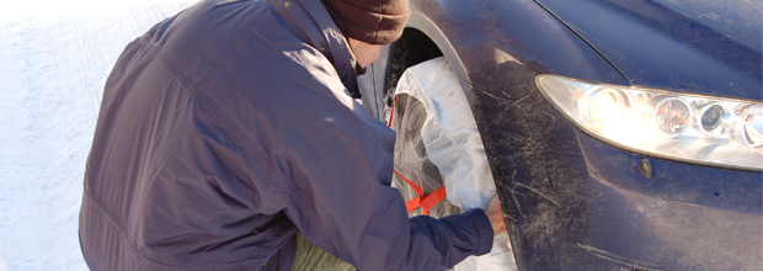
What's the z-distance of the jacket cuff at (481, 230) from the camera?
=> 180cm.
